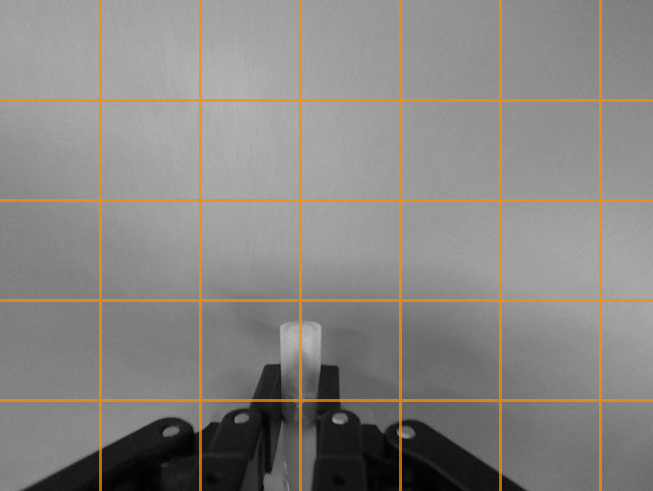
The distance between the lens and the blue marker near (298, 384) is fourteen centimetres.
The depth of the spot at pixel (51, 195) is nineteen centimetres.
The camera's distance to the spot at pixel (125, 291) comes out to nineteen centimetres.
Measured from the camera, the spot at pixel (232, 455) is ten centimetres away.
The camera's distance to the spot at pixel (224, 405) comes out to nineteen centimetres.
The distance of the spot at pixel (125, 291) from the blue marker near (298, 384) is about eleven centimetres.
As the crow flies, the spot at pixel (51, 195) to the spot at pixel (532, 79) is twenty-three centimetres.
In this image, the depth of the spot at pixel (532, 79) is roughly eighteen centimetres.
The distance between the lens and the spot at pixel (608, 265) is eighteen centimetres.
